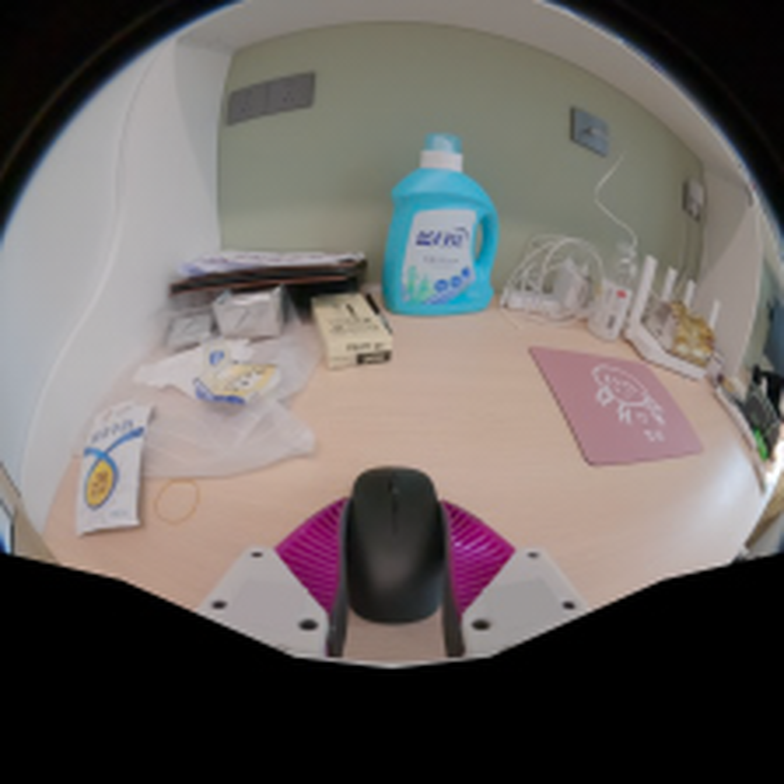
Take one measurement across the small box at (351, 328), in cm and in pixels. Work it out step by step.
True span ≈ 7.7 cm
Endpoints: (319, 334), (385, 323)
Apparent span = √((385 - 319)² + (334 - 323)²) = 67 px
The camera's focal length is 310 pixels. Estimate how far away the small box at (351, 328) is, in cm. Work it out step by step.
Distance from the camera = focal length · true span / apparent span = 310 · 7.7 / 67 = 35.6 cm
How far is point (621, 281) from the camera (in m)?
0.38
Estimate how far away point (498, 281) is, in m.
0.53
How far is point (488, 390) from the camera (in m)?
0.31
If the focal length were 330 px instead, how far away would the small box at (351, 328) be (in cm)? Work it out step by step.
Distance from the camera = focal length · true span / apparent span = 330 · 7.7 / 67 = 37.9 cm
